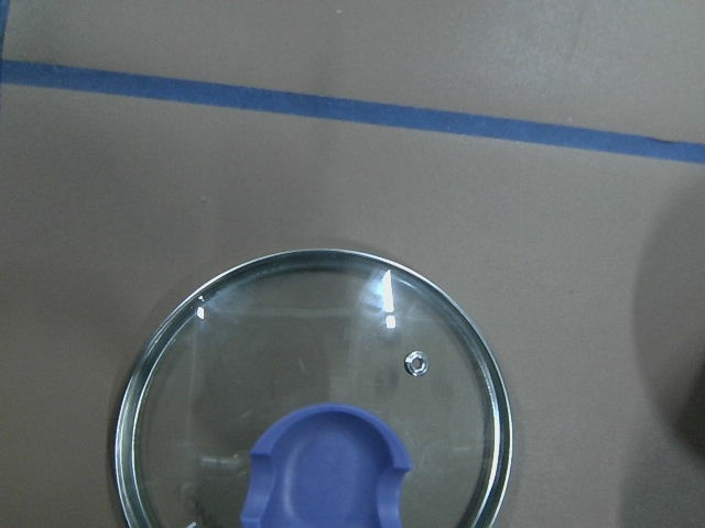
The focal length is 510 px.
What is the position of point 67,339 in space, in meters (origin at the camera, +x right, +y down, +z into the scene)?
(-0.122, 0.031, 0.219)

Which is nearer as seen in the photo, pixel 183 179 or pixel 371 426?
pixel 371 426

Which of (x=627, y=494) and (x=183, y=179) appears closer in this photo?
(x=183, y=179)

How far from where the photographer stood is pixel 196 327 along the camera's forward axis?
8.84 inches

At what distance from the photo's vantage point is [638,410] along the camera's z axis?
0.25 m

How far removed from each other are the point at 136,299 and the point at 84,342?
0.093 ft

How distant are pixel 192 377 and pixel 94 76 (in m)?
0.14

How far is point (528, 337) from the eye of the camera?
243 mm

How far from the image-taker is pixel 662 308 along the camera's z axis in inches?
9.84

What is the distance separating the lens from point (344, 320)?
0.761 ft

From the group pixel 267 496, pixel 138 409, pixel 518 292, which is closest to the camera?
pixel 267 496

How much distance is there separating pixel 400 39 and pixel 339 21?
0.093 ft

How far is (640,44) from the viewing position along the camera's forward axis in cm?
24.6

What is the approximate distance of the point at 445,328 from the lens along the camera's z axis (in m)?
0.24

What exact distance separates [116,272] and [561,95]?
0.22m

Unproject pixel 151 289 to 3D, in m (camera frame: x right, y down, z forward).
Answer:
(-0.088, 0.010, 0.223)

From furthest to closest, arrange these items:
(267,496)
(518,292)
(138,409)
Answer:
(518,292), (138,409), (267,496)

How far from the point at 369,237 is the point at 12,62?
0.554 ft

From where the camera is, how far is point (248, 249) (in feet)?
0.75

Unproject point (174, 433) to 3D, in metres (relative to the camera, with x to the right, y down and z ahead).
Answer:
(-0.078, 0.073, 0.224)

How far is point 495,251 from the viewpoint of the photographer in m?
0.24

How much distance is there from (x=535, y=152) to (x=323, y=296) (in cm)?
12.1
